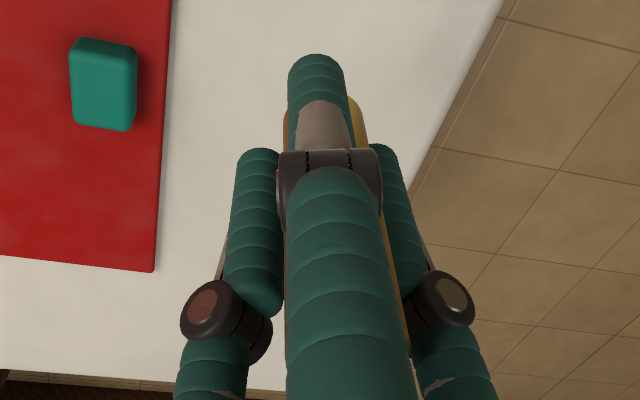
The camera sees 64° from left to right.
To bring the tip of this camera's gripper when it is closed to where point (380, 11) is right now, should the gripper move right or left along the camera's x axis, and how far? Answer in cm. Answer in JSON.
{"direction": "right", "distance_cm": 4.1}

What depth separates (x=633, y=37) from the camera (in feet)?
3.80

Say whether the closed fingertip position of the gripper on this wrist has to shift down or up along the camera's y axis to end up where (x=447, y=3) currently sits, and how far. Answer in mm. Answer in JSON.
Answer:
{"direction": "up", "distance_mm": 123}

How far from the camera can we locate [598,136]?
1.35 meters

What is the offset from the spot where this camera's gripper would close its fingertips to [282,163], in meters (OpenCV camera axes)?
(-0.006, 0.003, -0.050)

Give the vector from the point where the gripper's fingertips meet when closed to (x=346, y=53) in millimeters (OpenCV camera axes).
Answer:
(19, -96, 239)

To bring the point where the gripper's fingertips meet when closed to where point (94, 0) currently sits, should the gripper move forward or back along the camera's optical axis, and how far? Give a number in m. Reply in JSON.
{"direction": "forward", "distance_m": 0.198}

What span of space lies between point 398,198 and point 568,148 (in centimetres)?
141.1

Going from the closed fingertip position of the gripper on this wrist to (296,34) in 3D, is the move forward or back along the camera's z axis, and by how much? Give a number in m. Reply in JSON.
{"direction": "forward", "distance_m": 0.228}

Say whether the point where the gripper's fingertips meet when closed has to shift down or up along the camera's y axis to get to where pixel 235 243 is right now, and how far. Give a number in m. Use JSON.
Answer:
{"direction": "down", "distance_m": 0.019}

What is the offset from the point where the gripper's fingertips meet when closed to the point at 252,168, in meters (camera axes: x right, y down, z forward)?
(-0.017, 0.001, 0.003)

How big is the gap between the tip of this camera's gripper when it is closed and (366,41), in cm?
25.7

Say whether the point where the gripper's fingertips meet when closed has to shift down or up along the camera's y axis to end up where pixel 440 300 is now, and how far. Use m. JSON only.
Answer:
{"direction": "down", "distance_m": 0.029}

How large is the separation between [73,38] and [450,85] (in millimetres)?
269

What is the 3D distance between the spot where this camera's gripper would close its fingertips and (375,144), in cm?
1.9

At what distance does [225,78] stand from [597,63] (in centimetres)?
111.2

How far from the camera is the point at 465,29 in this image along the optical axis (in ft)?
1.19

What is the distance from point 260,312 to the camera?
11.2 cm

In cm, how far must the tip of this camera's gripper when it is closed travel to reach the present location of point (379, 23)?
25.5

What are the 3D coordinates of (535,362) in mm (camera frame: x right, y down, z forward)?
(907, 684, 2175)
